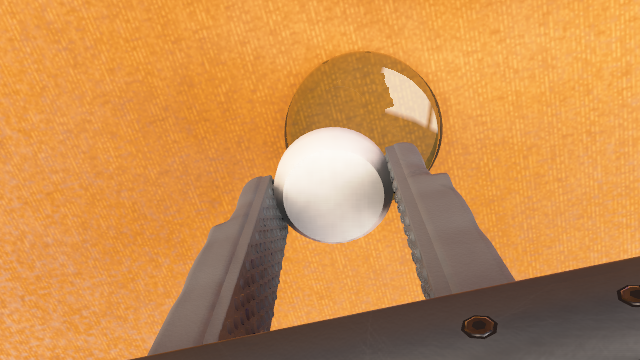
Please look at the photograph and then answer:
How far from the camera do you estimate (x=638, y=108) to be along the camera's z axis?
0.817ft

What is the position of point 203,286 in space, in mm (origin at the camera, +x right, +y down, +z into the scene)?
(-28, 26, 117)

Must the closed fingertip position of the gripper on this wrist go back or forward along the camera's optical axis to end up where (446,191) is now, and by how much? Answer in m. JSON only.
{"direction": "back", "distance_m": 0.055}

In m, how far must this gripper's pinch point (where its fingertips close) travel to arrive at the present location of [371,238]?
0.10

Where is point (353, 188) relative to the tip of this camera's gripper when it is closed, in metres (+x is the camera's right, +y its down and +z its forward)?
(0.006, 0.000, -0.018)

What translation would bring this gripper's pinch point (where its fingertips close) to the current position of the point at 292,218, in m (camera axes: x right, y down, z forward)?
(-0.016, 0.011, -0.011)

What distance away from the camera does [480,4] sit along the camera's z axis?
0.761 feet

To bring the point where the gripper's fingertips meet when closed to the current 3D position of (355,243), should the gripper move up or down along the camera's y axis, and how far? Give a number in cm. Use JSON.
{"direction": "down", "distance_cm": 3.4}

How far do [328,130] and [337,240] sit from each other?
4.1cm

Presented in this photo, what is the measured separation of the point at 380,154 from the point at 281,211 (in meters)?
0.04

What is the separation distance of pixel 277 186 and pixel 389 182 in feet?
0.13

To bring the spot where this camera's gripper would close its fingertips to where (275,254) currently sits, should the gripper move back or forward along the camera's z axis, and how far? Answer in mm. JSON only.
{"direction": "back", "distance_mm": 27}

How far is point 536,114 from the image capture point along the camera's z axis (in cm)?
25.1

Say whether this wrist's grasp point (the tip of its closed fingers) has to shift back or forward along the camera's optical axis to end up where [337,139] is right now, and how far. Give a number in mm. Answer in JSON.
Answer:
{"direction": "back", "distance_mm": 19}

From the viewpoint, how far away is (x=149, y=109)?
25.5 cm

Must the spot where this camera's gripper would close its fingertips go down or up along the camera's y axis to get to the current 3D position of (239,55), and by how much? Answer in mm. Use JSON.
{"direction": "up", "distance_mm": 66}

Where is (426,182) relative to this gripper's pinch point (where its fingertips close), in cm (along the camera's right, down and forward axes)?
(2.5, -0.3, -4.8)

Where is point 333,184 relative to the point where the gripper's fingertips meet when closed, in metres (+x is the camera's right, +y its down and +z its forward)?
(-0.001, -0.002, -0.019)

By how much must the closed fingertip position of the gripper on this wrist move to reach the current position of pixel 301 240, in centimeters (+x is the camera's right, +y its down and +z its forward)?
(-1.7, 3.2, 9.6)

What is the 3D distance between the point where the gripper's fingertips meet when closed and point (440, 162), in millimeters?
98
